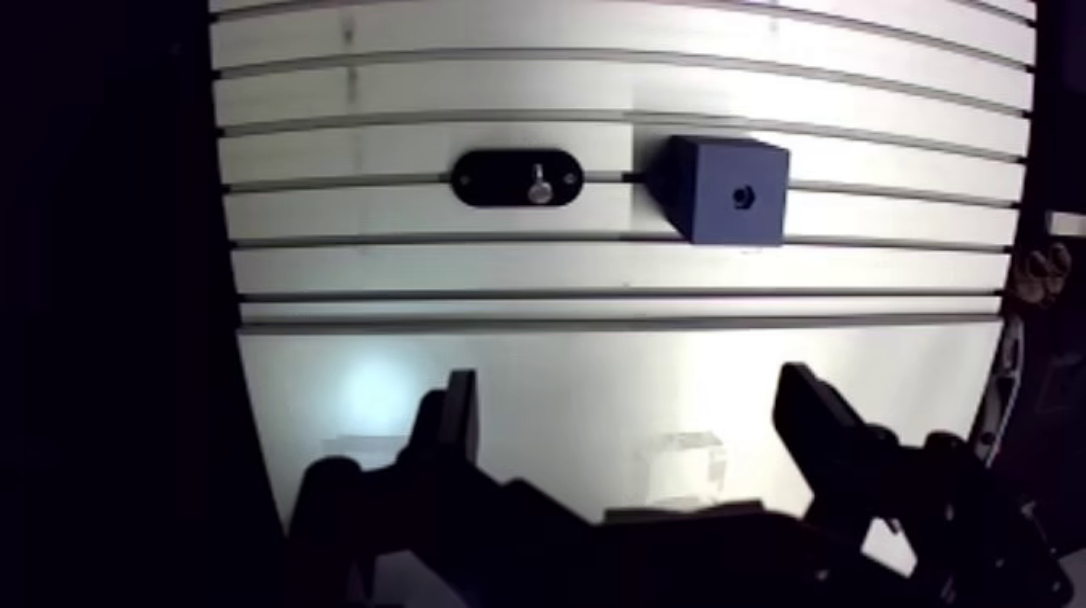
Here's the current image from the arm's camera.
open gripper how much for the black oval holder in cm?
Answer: Roughly 4.5 cm.
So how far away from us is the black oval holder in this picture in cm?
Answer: Roughly 47.8 cm.
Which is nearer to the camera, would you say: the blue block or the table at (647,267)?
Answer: The blue block.
